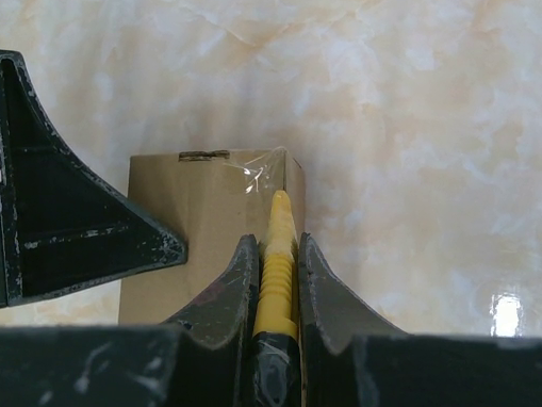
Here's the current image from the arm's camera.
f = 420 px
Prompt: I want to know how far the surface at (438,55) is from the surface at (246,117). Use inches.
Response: About 5.1 in.

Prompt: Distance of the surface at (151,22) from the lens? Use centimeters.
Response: About 31.4 cm.

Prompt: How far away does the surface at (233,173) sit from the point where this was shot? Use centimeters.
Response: About 22.3 cm.

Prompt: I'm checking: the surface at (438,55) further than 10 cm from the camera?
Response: Yes.

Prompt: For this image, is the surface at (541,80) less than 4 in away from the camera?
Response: No.

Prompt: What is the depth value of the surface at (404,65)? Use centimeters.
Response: About 25.8 cm.

